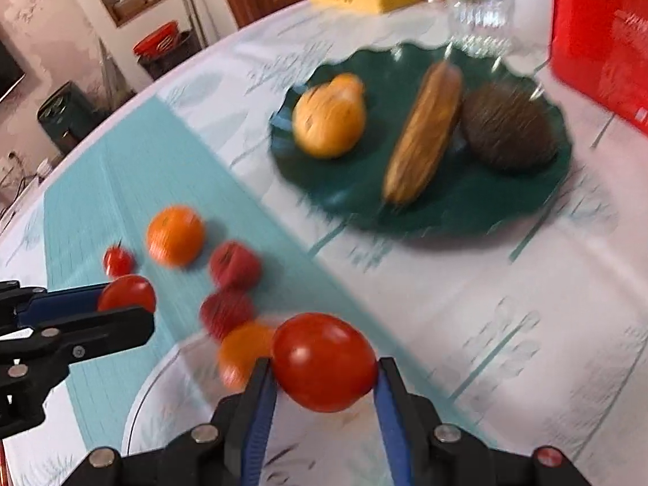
Input: In a left-right flipped copy of this picture, which side would the orange at (175, 236) be on relative to the bigger tomato at (324, 363), left or right?
Output: Right.
Input: Moving from the orange at (175, 236) to the bigger tomato at (324, 363), does the horizontal pixel coordinate increase?
Output: Yes.
Input: Rotating the picture 90 degrees counterclockwise, which would sit farther left, the orange at (175, 236) or the bigger tomato at (324, 363)?
Output: The orange.
Input: In a depth map coloured red for near and blue for far, would the bigger tomato at (324, 363) be bluer than the orange at (175, 236)?
Output: No.
